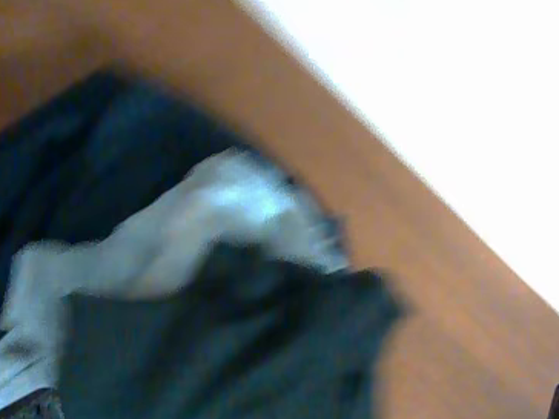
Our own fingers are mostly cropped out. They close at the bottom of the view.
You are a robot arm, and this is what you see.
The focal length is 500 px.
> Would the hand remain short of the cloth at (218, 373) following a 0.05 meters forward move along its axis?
Yes
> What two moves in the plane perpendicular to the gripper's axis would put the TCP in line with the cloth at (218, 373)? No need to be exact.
The in-plane displacement from the gripper axis to the cloth at (218, 373) amounts to 0.04 meters left and 0.07 meters down.
